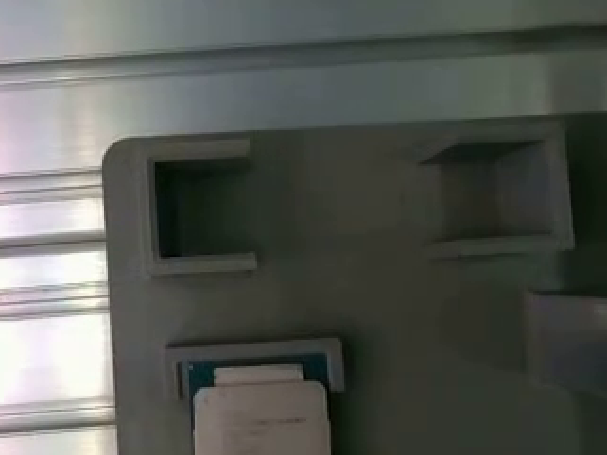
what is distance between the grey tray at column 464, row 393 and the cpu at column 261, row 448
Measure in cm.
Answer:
7.3
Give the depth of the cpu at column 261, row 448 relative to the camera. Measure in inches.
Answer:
9.3
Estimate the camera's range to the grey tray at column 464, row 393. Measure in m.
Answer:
0.262
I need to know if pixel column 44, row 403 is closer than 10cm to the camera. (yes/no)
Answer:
no
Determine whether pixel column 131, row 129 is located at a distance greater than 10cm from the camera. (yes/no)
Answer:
yes
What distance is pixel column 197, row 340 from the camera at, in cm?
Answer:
24.9
